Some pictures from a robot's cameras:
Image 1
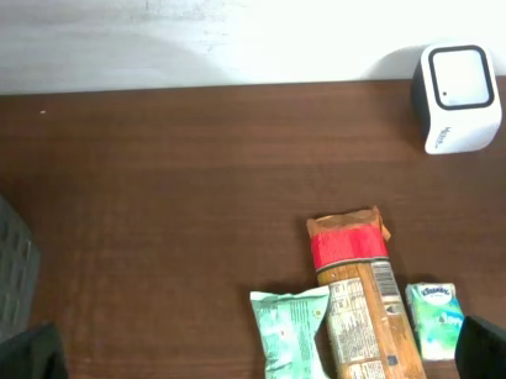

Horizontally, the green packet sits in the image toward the right.
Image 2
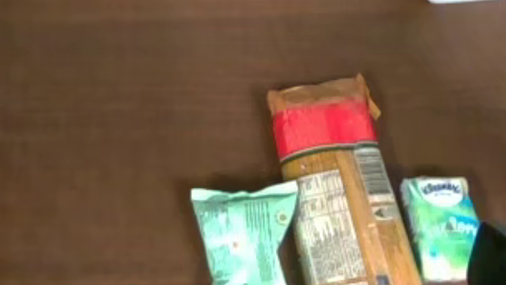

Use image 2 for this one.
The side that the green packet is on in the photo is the right.
